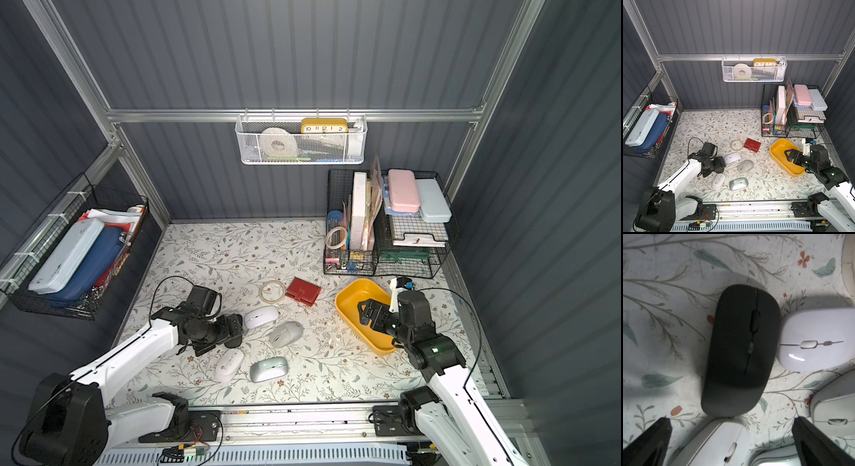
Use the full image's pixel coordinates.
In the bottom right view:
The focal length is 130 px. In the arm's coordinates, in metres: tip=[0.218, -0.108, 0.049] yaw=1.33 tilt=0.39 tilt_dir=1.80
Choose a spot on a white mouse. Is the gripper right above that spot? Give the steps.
White mouse: pixel (819, 340)
Going straight down, the gripper lands at: (723, 406)
Gap right in the picture: about 0.089 m
Gap up in the picture: about 0.049 m
Picture right, in the arm's axes = (cos(yaw), sin(yaw)) = (cos(1.33), sin(1.33)) = (0.238, 0.971)
Picture up, in the arm's axes = (-sin(yaw), cos(yaw)) = (-0.971, 0.238)
Move = gap right * picture right + gap up * picture up = 0.089 * (0.238, 0.971) + 0.049 * (-0.971, 0.238) = (-0.026, 0.098) m
Goal = tip + move = (0.218, -0.108) + (-0.026, 0.098) = (0.192, -0.010) m
Distance to move = sqrt((-0.026)^2 + 0.098^2) = 0.101 m
Lined up (within 0.02 m)? 0.101 >= 0.02, so no
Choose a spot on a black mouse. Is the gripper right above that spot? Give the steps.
Black mouse: pixel (742, 350)
Going straight down, the gripper lands at: (723, 406)
Gap right in the picture: about 0.015 m
Gap up in the picture: about 0.047 m
Picture right, in the arm's axes = (cos(yaw), sin(yaw)) = (cos(1.33), sin(1.33)) = (0.238, 0.971)
Picture up, in the arm's axes = (-sin(yaw), cos(yaw)) = (-0.971, 0.238)
Move = gap right * picture right + gap up * picture up = 0.015 * (0.238, 0.971) + 0.047 * (-0.971, 0.238) = (-0.042, 0.026) m
Goal = tip + move = (0.218, -0.108) + (-0.042, 0.026) = (0.176, -0.082) m
Distance to move = sqrt((-0.042)^2 + 0.026^2) = 0.049 m
Lined up (within 0.02 m)? 0.049 >= 0.02, so no
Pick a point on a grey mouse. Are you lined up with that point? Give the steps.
Grey mouse: pixel (843, 402)
Going straight down, the gripper lands at: (723, 406)
Gap right in the picture: about 0.140 m
Gap up in the picture: about -0.023 m (as if seen from straight overhead; perspective puts the point's pixel above the landing spot)
Picture right, in the arm's axes = (cos(yaw), sin(yaw)) = (cos(1.33), sin(1.33)) = (0.238, 0.971)
Picture up, in the arm's axes = (-sin(yaw), cos(yaw)) = (-0.971, 0.238)
Move = gap right * picture right + gap up * picture up = 0.140 * (0.238, 0.971) + (-0.023) * (-0.971, 0.238) = (0.056, 0.130) m
Goal = tip + move = (0.218, -0.108) + (0.056, 0.130) = (0.274, 0.022) m
Distance to move = sqrt(0.056^2 + 0.130^2) = 0.142 m
Lined up (within 0.02 m)? 0.142 >= 0.02, so no
